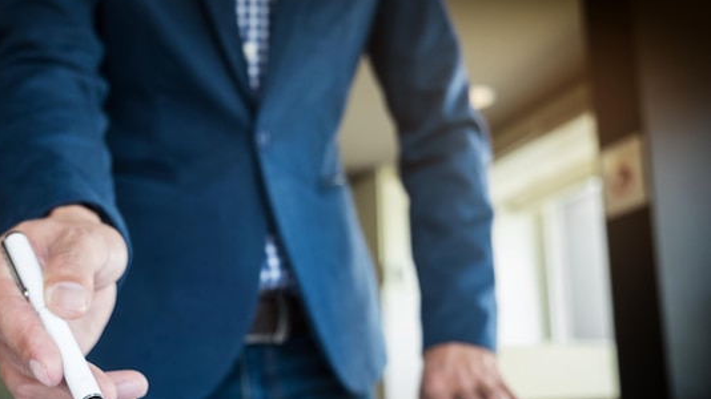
Question: Okay, the point at (x=274, y=386) versus the point at (x=437, y=111): which one's closer to the camera?
Answer: point at (x=274, y=386)

Question: Estimate the real-world distance between the black leather belt @ (x=277, y=319) and the belt buckle @ (x=278, y=327). (in cm) Digits only.
Answer: 0.8

Question: Tell me how far into the scene the belt buckle sits, measured from the camera. (in cm) Digits only.
Answer: 119.7

